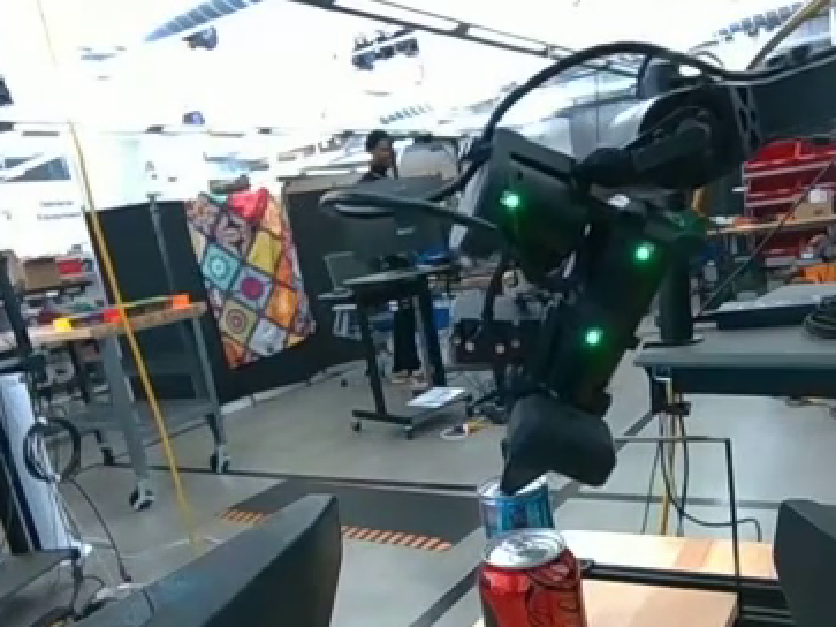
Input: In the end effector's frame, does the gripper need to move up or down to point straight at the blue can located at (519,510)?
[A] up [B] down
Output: B
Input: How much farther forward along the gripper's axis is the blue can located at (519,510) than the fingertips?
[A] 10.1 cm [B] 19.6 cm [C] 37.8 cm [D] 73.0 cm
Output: C
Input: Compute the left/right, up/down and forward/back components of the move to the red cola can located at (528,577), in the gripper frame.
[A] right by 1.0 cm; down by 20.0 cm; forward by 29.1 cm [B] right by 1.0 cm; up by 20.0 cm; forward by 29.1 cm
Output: A
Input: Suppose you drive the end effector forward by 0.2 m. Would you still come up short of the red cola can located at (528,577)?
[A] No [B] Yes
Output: B
